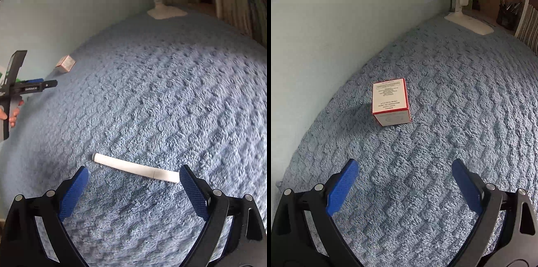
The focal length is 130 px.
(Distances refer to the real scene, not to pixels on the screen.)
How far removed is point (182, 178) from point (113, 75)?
9.19 inches

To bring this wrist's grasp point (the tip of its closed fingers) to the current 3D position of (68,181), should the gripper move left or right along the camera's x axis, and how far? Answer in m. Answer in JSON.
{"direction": "left", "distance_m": 0.052}

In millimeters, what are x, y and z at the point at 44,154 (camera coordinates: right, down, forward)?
(-220, 50, 252)

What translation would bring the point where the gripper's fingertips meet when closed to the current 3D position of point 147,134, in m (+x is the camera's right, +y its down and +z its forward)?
(0.018, -0.036, 0.051)

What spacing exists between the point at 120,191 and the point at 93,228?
0.291 feet

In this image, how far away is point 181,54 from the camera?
0.676 ft

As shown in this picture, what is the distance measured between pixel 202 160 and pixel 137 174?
0.087 m

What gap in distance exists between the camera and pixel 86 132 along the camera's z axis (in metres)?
0.218

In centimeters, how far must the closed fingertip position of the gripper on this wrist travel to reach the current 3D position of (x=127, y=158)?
5.1

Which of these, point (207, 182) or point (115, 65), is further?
point (115, 65)

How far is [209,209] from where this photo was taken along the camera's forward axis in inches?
2.35

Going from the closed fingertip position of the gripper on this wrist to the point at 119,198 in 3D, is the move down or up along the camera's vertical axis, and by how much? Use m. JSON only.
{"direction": "down", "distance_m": 0.057}

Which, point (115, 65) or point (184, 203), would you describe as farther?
point (115, 65)

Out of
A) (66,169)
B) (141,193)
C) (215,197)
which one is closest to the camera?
(215,197)

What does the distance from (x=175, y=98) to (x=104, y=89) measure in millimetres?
141

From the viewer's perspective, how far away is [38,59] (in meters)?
0.329

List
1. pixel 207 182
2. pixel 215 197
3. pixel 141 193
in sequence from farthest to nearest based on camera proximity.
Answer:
pixel 141 193 → pixel 207 182 → pixel 215 197

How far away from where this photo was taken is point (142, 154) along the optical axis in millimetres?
176

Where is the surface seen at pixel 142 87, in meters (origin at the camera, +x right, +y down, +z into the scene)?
(0.017, -0.080, 0.209)

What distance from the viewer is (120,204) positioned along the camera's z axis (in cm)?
16.0

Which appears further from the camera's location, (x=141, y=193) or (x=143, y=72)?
(x=143, y=72)

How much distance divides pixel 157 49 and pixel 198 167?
251 millimetres

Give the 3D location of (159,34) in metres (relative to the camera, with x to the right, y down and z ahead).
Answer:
(0.069, -0.261, 0.253)

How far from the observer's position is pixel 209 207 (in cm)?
6.1

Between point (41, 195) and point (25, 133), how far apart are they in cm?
25.2

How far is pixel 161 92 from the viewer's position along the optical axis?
0.633ft

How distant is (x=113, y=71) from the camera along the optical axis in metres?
0.253
